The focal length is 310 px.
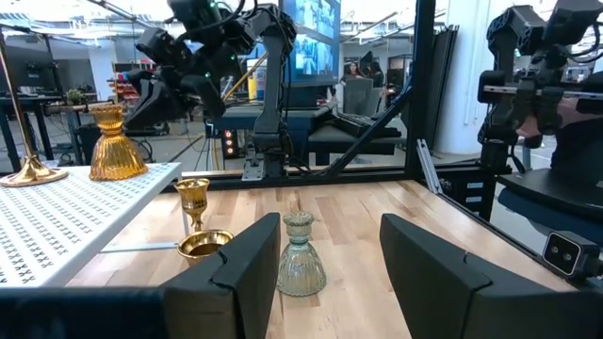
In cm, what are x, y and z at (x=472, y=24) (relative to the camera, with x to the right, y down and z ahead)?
(155.5, -137.2, 279.1)

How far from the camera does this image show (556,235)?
430 millimetres

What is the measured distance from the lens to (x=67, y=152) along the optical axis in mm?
2862

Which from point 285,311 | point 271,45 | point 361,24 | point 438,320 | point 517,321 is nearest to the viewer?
point 517,321

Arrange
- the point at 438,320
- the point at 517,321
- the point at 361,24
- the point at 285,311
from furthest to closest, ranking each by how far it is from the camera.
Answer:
the point at 361,24, the point at 285,311, the point at 438,320, the point at 517,321

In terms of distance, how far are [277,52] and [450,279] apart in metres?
0.68

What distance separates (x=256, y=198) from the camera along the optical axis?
2.247 feet

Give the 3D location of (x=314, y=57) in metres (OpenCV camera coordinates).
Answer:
(0.040, -0.458, 1.219)

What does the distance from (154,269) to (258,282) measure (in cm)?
42.9

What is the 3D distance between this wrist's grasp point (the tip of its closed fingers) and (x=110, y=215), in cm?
26.7

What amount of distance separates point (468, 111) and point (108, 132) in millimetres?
3357

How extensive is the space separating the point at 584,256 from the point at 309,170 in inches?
22.46

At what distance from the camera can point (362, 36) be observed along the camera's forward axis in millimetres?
3666

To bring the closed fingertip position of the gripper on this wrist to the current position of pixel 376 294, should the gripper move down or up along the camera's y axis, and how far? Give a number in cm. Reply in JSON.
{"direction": "down", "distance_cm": 14.0}

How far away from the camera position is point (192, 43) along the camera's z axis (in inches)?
17.39

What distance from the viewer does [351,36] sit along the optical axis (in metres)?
3.64

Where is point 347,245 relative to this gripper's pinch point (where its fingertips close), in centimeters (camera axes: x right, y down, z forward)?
(6.1, 10.2, 39.7)

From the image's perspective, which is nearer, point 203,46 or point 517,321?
point 517,321

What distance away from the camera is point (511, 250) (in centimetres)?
47.9

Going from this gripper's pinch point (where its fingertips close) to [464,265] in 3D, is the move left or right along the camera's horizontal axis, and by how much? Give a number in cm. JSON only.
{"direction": "right", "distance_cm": 2.5}

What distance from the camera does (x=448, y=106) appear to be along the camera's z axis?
3.21m

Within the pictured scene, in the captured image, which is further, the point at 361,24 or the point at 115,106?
the point at 361,24

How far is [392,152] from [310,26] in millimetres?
608

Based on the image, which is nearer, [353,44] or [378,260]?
[378,260]

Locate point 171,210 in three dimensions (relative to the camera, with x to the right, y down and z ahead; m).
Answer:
(-0.274, 0.078, 0.626)

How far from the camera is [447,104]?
3212 millimetres

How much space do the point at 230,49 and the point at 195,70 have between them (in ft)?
0.24
